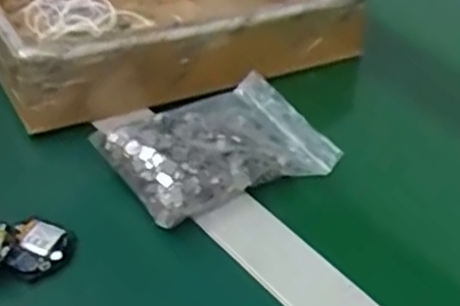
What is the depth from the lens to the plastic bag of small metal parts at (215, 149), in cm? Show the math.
Opposite edges: (90, 137), (340, 157)
Real span across the line of sight ≈ 16.1 cm
Apparent span = √((340 - 90)² + (157 - 137)²) = 251 px
Focal length ≈ 720 px
Distance = focal length × real span / apparent span = 720 × 16.1 / 251 = 46.2 cm
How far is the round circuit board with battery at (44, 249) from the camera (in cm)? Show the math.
Opposite edges: (10, 249), (74, 249)
Real span across the line of sight ≈ 3.6 cm
Apparent span = 74 - 10 = 64 px
Distance = focal length × real span / apparent span = 720 × 3.6 / 64 = 40.5 cm
